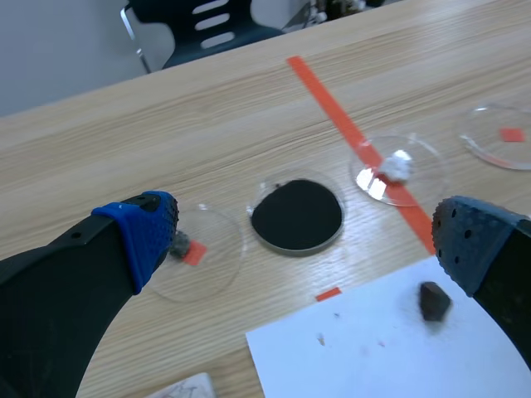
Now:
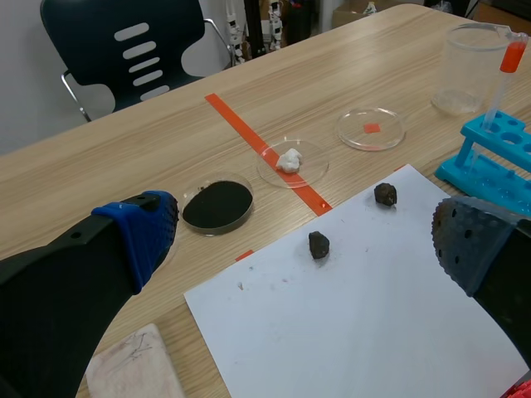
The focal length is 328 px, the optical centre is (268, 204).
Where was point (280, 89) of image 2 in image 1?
[385, 62]
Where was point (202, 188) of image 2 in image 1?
[277, 186]
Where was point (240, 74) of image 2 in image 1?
[331, 33]
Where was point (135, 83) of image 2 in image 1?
[198, 26]
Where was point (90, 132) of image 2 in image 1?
[147, 87]
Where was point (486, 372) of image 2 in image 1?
out of view
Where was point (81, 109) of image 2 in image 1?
[139, 50]
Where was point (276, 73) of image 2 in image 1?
[380, 38]
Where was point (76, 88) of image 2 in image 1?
[136, 26]
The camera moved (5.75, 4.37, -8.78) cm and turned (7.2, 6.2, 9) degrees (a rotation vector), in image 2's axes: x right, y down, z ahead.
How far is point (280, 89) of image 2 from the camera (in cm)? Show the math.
Match in image 1: (385, 62)
Lens distortion: small
With the camera's turn undone = (385, 62) rotated by (-7.2, -6.2, -9) degrees = (323, 99)
Shift in x = 323 - 280 = 43 px
Pixels from centre = 323 - 268 = 55 px
Depth = (focal length * move right - pixels from centre * move ahead) / shift = (328 * 5.75 - 55 * (-8.78)) / 43 = (1886 - (-482.9)) / 43 = 2368.9 / 43 = 55.1 cm
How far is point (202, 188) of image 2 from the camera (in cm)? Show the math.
Match in image 1: (277, 186)
Lens distortion: small
With the camera's turn undone = (277, 186) rotated by (-7.2, -6.2, -9) degrees = (242, 229)
Shift in y = 229 - 188 = 41 px
Pixels from centre = 229 - 204 = 25 px
Depth = (focal length * move down - pixels from centre * move ahead) / shift = (328 * 4.37 - 25 * (-8.78)) / 41 = (1433.36 - (-219.5)) / 41 = 1652.86 / 41 = 40.3 cm
